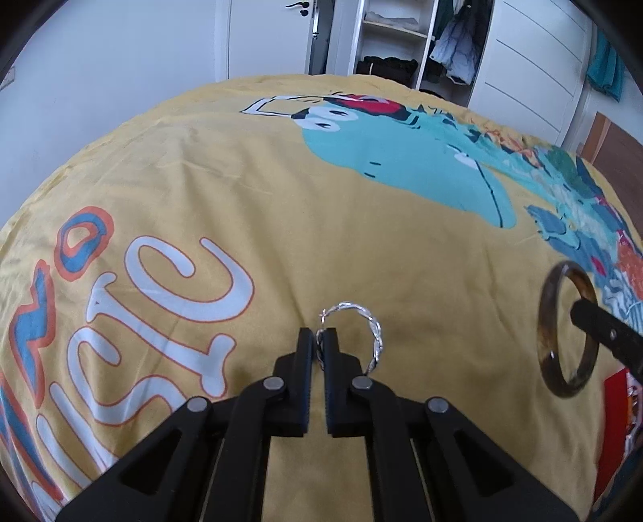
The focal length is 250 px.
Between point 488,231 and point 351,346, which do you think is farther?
point 488,231

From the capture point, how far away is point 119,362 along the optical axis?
0.102m

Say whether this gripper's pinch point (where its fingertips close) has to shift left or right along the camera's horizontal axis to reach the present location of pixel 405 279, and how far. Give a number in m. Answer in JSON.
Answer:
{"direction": "right", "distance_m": 0.061}

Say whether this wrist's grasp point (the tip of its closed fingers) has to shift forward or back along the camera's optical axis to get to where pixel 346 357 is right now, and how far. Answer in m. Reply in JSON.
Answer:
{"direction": "back", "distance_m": 0.034}

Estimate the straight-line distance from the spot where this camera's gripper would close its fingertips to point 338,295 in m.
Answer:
0.035

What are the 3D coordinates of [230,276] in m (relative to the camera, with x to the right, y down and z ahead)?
(-0.056, 0.003, 0.151)

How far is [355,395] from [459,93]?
1680mm

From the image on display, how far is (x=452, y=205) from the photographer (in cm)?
23.1

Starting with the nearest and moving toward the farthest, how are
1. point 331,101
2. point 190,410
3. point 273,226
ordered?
1. point 190,410
2. point 273,226
3. point 331,101

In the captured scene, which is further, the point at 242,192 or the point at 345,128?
the point at 345,128

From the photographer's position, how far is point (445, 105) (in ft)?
2.118

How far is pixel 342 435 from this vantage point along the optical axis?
0.065 metres

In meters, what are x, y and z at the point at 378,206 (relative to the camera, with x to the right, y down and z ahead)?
(0.053, -0.057, 0.210)

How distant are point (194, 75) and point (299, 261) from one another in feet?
6.660

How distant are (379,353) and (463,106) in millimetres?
1520

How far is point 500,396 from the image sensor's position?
118 mm

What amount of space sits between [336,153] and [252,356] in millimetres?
240

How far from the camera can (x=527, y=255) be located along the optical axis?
0.204m

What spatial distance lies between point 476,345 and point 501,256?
111 millimetres

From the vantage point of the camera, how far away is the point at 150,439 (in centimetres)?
4.6

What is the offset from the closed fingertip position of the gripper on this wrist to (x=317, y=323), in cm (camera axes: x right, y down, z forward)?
(-0.1, -0.4, 1.4)

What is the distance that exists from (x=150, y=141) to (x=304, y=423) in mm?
405

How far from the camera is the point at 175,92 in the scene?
3.811ft

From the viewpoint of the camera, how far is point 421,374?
0.424 ft

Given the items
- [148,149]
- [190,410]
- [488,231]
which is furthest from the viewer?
[148,149]

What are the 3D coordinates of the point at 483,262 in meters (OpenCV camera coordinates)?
(0.147, -0.008, 0.185)

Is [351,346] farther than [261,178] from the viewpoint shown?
No
